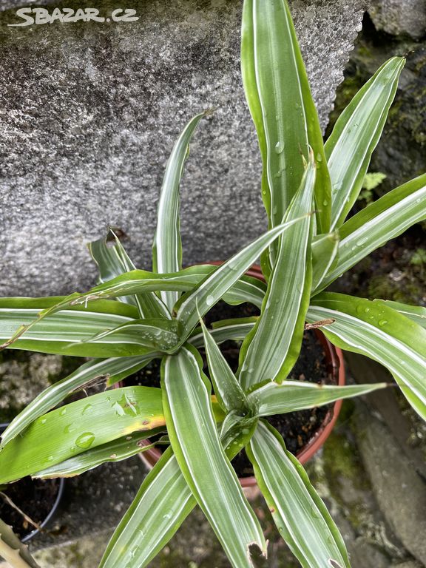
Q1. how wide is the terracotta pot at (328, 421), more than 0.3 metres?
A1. no

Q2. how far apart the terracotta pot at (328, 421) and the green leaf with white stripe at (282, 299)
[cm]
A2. 12.5 centimetres

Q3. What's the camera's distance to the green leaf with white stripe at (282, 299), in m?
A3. 0.275 metres

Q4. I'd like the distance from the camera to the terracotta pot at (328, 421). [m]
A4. 0.367 metres

